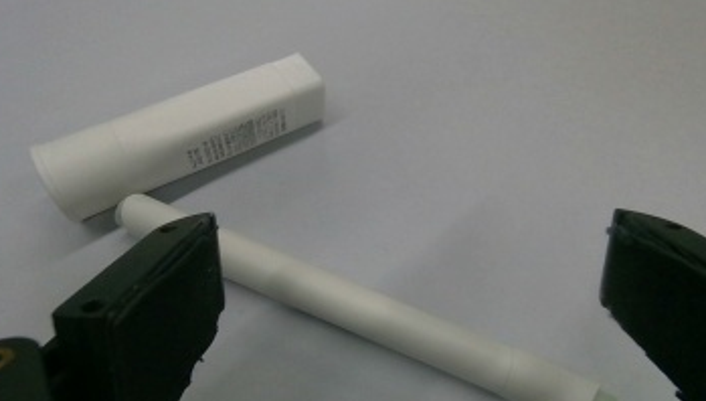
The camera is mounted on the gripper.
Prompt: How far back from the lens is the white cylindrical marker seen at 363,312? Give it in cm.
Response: 11.8cm

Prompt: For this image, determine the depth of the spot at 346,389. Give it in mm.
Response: 117mm

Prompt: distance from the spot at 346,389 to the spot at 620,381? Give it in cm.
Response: 7.7cm

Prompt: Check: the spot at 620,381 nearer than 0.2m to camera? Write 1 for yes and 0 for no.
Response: 1

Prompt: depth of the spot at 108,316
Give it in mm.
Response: 57mm

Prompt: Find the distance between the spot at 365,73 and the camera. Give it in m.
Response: 0.185m

